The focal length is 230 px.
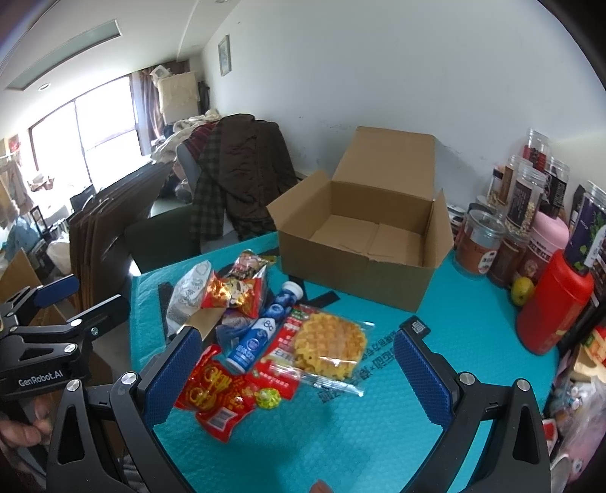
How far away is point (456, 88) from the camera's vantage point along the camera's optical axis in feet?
1.18

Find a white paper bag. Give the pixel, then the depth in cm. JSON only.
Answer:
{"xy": [186, 296], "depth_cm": 26.9}

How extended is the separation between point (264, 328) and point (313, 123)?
948 millimetres

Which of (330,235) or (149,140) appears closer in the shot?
(330,235)

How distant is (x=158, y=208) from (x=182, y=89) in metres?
1.85

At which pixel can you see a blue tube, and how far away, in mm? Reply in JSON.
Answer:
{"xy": [261, 334], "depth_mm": 274}

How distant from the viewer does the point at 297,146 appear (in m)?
1.11

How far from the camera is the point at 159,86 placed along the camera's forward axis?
189.7 cm

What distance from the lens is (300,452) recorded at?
0.585 feet

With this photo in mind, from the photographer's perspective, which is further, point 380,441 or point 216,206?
point 216,206

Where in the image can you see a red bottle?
(553,300)

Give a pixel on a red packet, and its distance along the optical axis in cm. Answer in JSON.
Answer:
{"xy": [212, 391], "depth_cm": 21.2}

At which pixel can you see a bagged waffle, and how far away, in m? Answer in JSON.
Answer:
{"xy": [328, 347], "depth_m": 0.248}

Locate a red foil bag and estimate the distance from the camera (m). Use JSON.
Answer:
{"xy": [231, 292], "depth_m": 0.267}

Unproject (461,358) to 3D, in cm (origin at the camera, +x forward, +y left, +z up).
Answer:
(24.1, -22.4, -13.7)

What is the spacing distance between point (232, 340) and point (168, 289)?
0.18 meters

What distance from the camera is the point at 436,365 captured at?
0.07 metres

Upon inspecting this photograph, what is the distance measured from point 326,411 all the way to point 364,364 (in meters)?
0.08

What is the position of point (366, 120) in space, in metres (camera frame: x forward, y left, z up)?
(0.676, -0.233, 0.474)

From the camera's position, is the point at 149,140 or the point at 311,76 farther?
the point at 149,140

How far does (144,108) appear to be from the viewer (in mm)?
2224

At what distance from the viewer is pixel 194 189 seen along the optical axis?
0.82m

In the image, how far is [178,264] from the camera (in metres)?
0.41
